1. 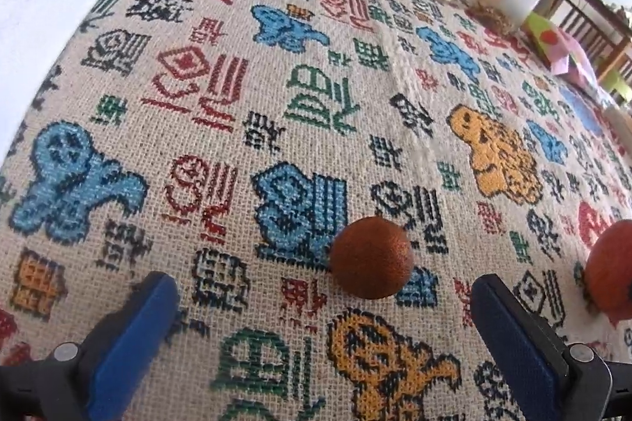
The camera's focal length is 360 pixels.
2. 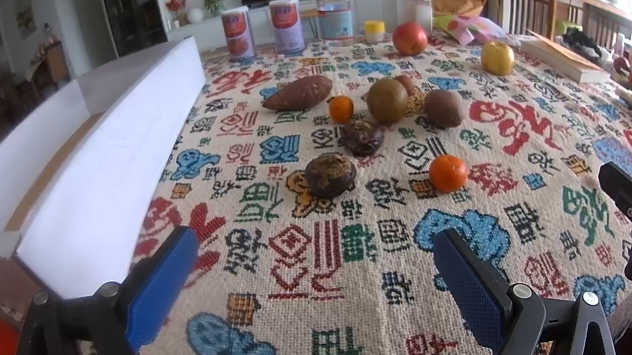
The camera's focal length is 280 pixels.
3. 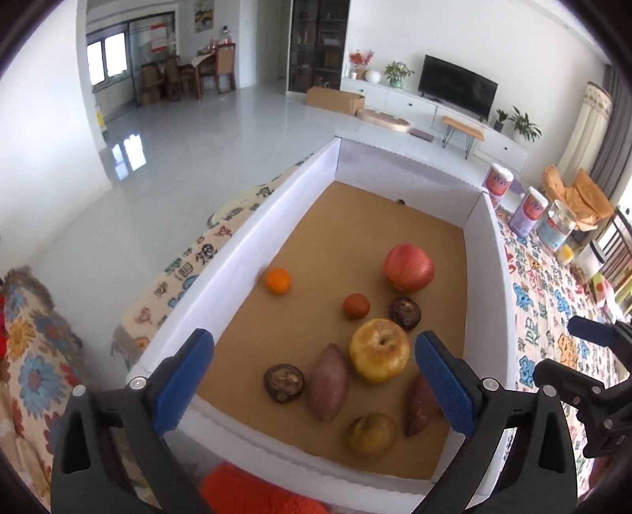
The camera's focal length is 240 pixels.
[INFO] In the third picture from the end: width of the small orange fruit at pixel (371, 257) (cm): 3.1
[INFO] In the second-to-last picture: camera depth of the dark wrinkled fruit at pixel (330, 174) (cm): 22.5
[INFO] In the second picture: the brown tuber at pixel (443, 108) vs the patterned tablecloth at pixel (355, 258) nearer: patterned tablecloth
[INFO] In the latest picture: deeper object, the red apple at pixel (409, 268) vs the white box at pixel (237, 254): red apple
